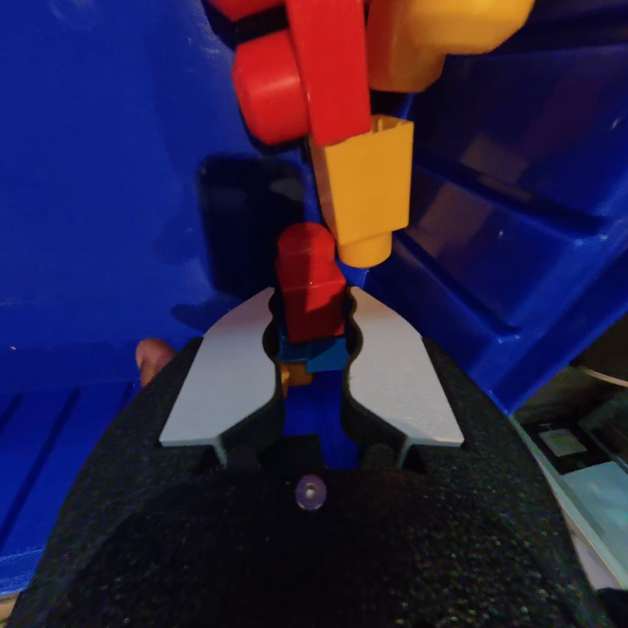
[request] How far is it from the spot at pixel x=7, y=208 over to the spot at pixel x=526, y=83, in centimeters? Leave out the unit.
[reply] 18.6
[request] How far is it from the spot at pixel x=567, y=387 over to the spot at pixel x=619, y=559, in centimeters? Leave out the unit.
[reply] 127.5
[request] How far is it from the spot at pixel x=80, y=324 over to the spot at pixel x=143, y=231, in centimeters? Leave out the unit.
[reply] 7.4
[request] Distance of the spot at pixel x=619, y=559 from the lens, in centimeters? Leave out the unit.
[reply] 149.3
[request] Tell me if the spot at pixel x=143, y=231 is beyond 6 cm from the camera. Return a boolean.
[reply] true
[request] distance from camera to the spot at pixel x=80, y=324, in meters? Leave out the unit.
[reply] 0.151
